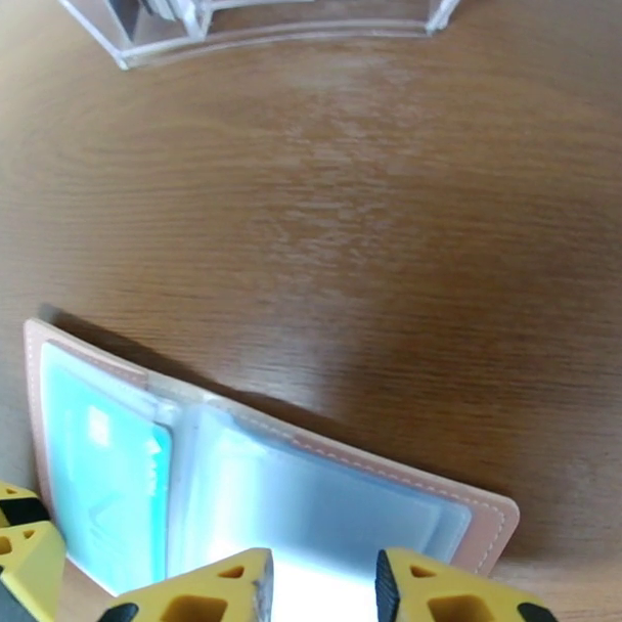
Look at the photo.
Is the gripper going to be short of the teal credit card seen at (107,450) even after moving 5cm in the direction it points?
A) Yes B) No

B

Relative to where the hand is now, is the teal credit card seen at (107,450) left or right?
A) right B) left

B

